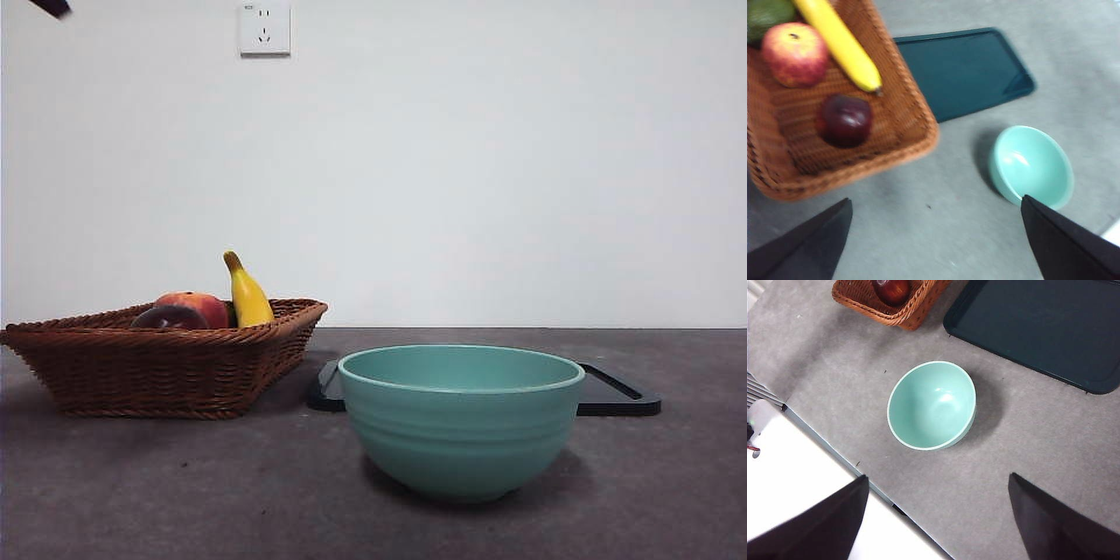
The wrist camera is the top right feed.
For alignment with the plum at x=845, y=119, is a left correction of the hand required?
yes
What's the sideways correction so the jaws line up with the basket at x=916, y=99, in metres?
left: 0.028
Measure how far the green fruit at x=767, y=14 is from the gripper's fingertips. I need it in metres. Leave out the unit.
0.326
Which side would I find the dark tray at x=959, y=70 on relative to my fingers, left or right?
right
